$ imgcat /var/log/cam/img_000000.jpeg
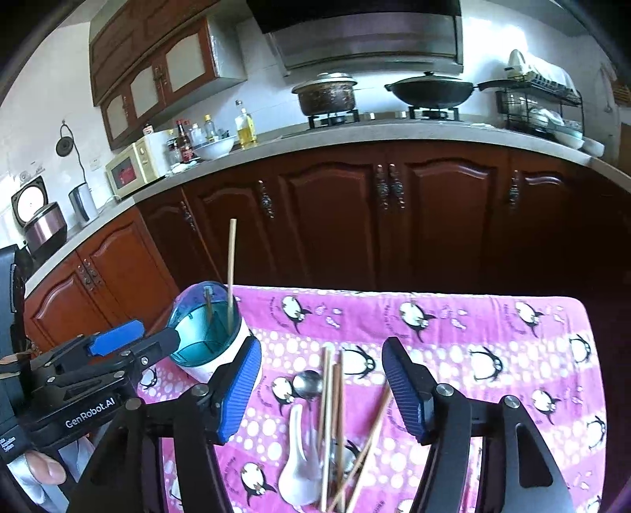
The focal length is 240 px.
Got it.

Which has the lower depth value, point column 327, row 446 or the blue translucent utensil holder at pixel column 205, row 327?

I'd say point column 327, row 446.

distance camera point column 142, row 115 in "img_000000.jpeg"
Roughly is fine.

35 inches, roughly.

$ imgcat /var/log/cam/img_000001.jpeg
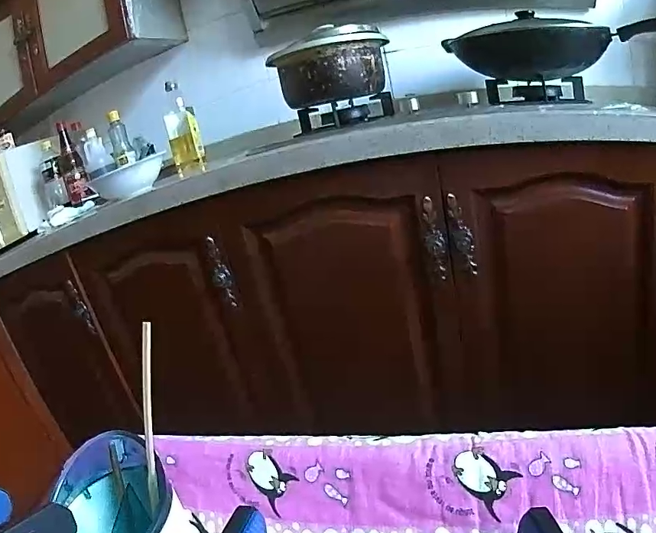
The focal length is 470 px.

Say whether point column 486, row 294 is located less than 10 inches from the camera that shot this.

No.

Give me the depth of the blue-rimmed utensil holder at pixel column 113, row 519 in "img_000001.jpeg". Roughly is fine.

It's about 13 inches away.

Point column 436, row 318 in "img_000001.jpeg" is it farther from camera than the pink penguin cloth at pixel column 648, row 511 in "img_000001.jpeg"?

Yes.

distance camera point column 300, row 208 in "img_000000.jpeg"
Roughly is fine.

Approximately 32 inches.

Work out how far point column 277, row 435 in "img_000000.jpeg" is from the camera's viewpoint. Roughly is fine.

It's 11 inches away.

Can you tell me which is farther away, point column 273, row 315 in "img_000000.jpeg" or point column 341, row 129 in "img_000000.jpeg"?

The more distant is point column 341, row 129 in "img_000000.jpeg".

